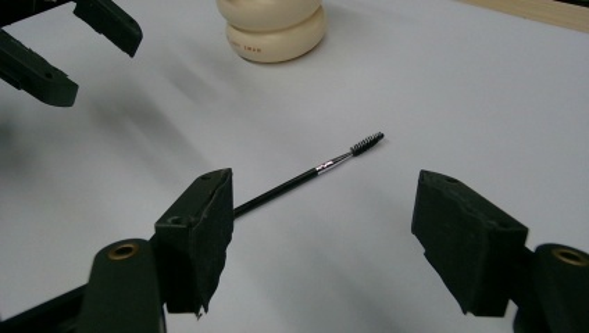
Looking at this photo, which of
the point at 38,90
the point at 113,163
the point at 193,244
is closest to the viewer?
the point at 193,244

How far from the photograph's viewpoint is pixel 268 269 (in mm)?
174

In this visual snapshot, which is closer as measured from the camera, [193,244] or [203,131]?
[193,244]

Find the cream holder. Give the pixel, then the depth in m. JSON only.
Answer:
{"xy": [274, 27], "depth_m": 0.262}

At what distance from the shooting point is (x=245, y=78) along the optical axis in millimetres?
288

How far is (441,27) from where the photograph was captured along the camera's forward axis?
0.977 feet

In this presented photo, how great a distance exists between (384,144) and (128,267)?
189 mm

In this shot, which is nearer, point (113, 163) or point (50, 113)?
point (113, 163)

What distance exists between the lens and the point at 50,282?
0.19 metres

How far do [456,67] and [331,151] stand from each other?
14.1 cm

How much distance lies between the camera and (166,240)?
6.8cm

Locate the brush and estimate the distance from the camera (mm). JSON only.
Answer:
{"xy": [313, 172], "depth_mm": 207}

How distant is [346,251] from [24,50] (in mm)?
196

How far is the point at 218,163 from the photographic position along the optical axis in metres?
0.23

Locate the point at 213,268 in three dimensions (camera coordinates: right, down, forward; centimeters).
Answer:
(-2.1, 2.7, 8.0)

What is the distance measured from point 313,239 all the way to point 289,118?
10.7 centimetres

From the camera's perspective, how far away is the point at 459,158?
202mm

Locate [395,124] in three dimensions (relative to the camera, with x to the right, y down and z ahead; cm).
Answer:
(7.7, -3.3, 22.8)

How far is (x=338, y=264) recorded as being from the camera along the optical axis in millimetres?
171
